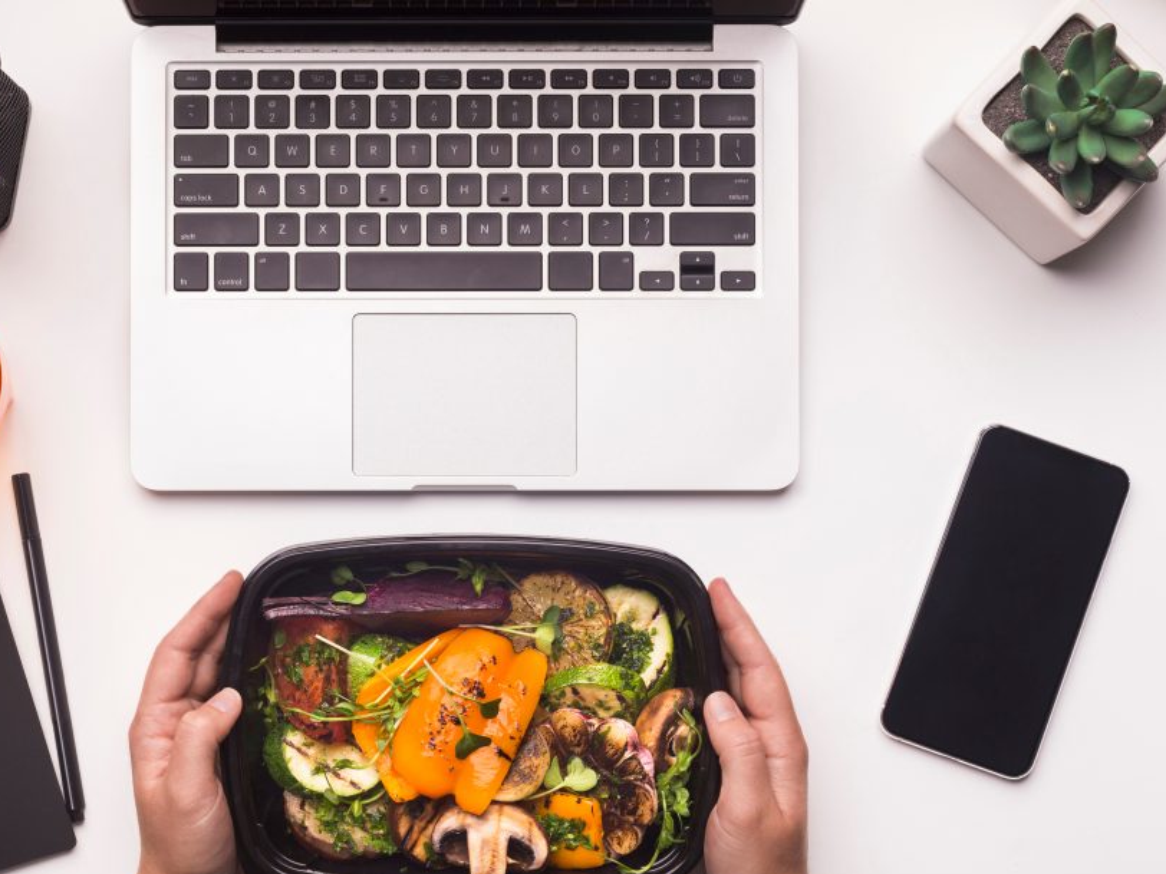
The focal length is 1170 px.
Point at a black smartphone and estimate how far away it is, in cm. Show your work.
Location: (1004, 603)
Edges: (951, 755), (1060, 447)
Size in pixels = √((1060 − 951)² + (755 − 447)²) = 327 px
Real size ≈ 15.4 cm
Depth = focal length × real size ÷ size in pixels = 1170 × 15.4 ÷ 327 = 55.1 cm
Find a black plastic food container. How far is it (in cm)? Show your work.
Location: (394, 870)
Edges: (226, 774), (720, 663)
Size in pixels = √((720 − 226)² + (774 − 663)²) = 506 px
Real size ≈ 22.0 cm
Depth = focal length × real size ÷ size in pixels = 1170 × 22.0 ÷ 506 = 50.9 cm
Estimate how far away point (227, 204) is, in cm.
52.4
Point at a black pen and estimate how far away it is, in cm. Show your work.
Location: (48, 647)
Edges: (19, 474), (78, 820)
Size in pixels = √((78 − 19)² + (820 − 474)²) = 351 px
Real size ≈ 16.5 cm
Depth = focal length × real size ÷ size in pixels = 1170 × 16.5 ÷ 351 = 55.0 cm
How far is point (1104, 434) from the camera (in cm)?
56.2
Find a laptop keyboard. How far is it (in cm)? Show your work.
Location: (464, 178)
Edges: (173, 178), (756, 178)
Size in pixels = 756 − 173 = 583 px
Real size ≈ 26.1 cm
Depth = focal length × real size ÷ size in pixels = 1170 × 26.1 ÷ 583 = 52.4 cm
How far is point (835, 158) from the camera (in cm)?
56.2
